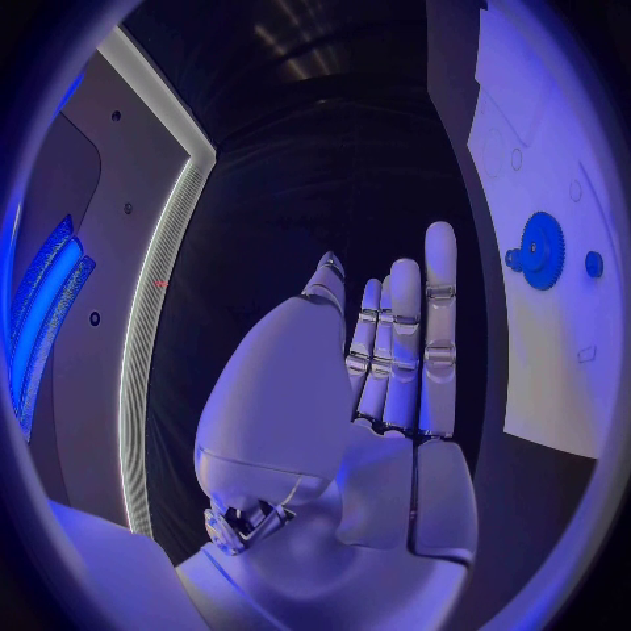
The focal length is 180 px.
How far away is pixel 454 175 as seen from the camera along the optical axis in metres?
0.597

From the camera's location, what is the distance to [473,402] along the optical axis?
43.7 cm

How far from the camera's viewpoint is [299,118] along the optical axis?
40.13 inches

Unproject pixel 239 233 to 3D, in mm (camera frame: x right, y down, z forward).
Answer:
(-448, -380, 925)

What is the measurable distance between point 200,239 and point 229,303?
1.958 ft

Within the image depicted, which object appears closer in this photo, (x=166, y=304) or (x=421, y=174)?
(x=421, y=174)

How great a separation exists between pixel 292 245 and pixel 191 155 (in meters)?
1.442

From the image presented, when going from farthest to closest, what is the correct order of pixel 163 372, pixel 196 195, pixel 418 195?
pixel 196 195 > pixel 163 372 > pixel 418 195

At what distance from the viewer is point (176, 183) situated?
111.6cm

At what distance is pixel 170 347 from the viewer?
962 mm

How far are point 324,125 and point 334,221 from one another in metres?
0.689

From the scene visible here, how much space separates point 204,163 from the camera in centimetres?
124.8

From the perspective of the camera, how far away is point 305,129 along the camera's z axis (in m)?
0.963

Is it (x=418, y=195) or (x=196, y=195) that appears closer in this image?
(x=418, y=195)

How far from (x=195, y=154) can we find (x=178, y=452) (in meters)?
1.909

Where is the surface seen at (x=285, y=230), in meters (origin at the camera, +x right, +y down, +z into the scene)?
(-0.156, -0.329, 0.812)

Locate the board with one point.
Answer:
[558,356]

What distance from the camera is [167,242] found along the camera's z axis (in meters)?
1.127
